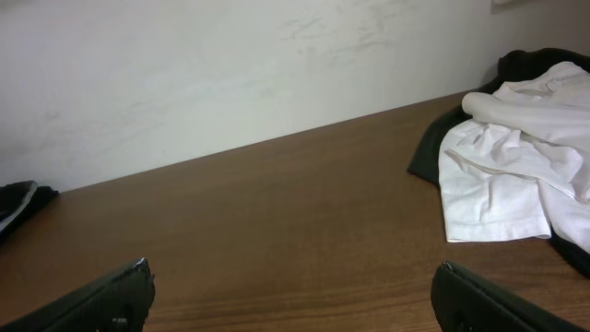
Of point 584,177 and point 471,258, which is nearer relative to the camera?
point 471,258

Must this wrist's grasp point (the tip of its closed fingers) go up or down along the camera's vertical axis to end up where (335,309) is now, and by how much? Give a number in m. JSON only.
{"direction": "down", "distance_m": 0.094}

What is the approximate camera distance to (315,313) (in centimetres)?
26.8

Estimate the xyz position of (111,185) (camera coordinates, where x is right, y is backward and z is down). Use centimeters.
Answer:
(-40.9, -67.1, 4.7)

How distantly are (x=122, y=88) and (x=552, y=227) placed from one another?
27.08 inches

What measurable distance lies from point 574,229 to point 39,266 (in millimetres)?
682

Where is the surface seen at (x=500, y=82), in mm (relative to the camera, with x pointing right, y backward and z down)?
(350, -500, -139)

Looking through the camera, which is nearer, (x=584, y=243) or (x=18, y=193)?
(x=584, y=243)

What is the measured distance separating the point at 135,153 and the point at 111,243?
0.254 metres

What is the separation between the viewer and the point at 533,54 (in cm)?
49.0

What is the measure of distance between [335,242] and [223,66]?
0.398 m

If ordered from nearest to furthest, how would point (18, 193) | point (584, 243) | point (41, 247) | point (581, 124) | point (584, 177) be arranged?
point (584, 243), point (584, 177), point (581, 124), point (41, 247), point (18, 193)

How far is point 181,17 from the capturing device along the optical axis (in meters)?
0.522

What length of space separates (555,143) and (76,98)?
0.790 meters

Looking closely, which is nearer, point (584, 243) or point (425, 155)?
point (584, 243)

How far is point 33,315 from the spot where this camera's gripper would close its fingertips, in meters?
0.063

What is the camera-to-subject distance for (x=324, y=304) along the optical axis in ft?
0.896

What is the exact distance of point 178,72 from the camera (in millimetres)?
571

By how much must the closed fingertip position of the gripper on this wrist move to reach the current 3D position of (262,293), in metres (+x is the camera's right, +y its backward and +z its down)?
(-0.030, -0.208, 0.096)

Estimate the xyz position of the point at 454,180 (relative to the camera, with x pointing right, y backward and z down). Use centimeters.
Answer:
(19.3, -35.5, 1.8)

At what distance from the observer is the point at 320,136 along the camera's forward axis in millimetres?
584

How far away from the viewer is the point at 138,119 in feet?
2.034

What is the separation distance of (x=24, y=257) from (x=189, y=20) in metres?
0.493

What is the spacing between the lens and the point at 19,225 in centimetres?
61.8

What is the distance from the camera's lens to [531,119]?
0.367m

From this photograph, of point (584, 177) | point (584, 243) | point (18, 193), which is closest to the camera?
point (584, 243)

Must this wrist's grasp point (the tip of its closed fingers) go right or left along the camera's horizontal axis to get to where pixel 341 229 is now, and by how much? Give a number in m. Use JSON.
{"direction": "right", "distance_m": 0.058}
